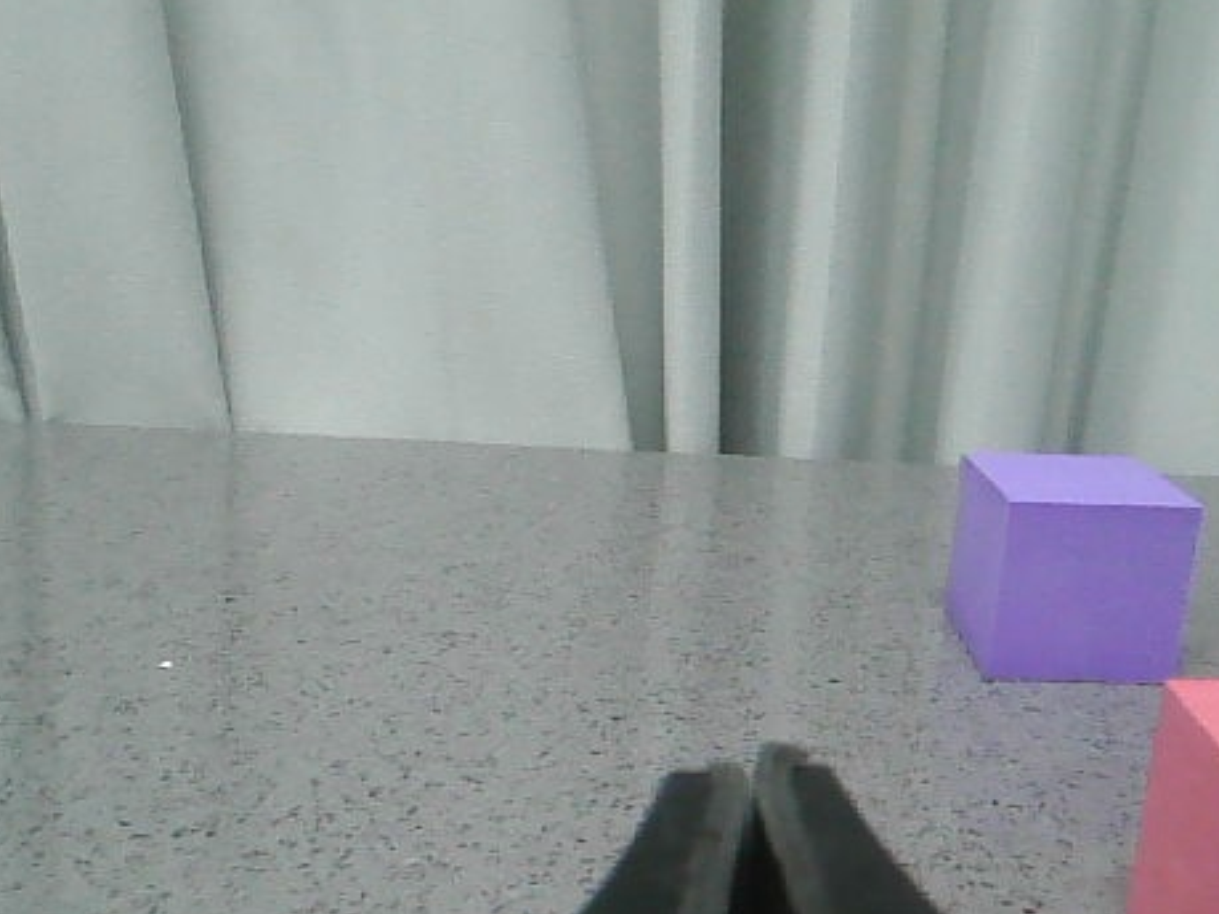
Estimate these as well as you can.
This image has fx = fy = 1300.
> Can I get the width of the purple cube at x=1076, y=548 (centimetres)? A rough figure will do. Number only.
8
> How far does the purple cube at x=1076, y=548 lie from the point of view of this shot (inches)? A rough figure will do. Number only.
16
